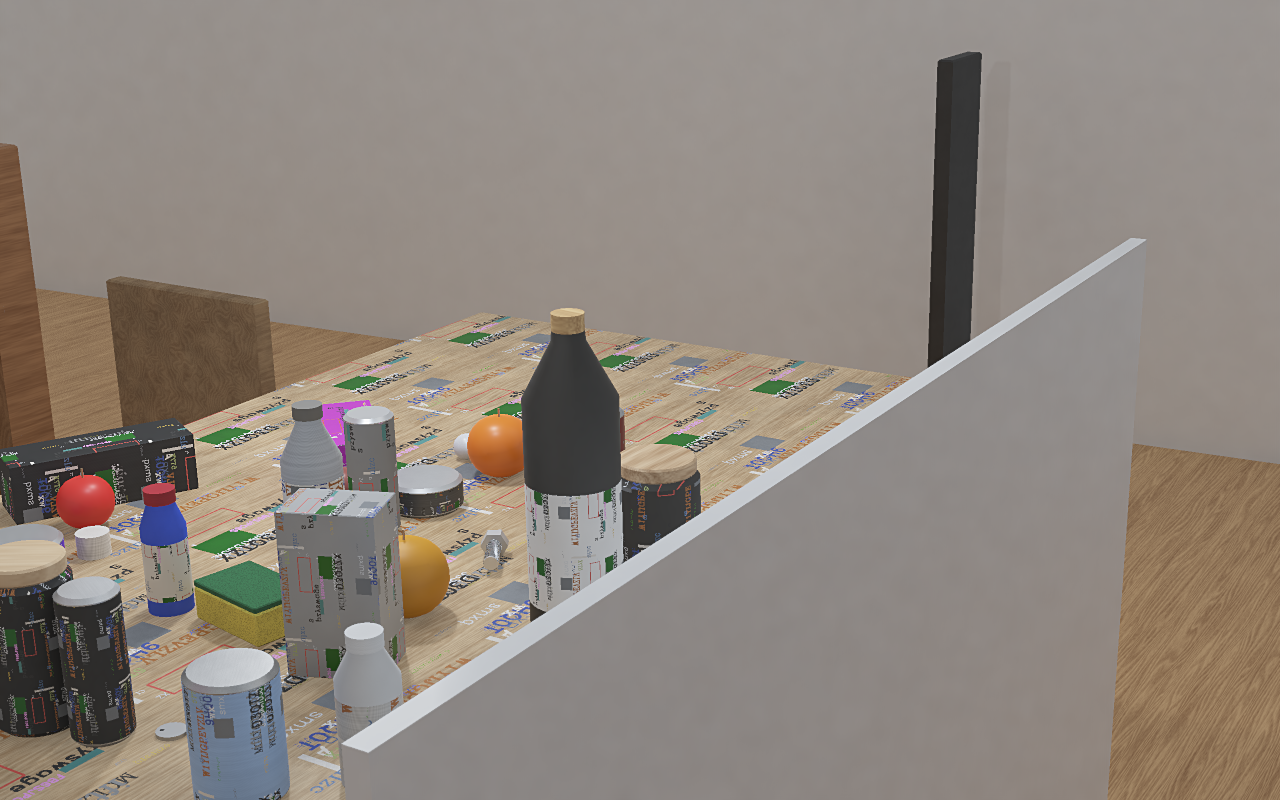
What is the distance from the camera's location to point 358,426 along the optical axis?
1.831 m

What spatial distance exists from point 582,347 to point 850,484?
26.2 cm

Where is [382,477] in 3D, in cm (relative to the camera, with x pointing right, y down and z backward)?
(-27.2, 8.2, -185.2)

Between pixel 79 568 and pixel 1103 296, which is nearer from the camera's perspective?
pixel 79 568

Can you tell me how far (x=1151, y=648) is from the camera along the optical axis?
3348 millimetres

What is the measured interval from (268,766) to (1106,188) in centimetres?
339.4

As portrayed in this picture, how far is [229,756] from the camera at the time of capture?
132.2 cm

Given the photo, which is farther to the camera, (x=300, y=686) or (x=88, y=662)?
(x=300, y=686)

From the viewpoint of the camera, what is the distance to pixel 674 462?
66.53 inches

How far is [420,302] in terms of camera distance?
17.837 ft

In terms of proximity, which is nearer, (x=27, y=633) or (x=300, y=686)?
(x=27, y=633)

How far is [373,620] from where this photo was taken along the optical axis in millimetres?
1534

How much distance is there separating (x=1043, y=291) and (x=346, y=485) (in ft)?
9.573

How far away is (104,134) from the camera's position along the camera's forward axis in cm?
588.3

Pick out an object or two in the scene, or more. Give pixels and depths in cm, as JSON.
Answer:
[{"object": "bottle", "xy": [570, 467], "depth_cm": 153.9}, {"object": "box", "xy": [337, 574], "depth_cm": 152.6}]

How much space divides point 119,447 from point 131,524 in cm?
9.7

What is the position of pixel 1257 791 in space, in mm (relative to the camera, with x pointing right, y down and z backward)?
(1003, 636, -2846)

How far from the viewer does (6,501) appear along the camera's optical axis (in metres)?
1.960
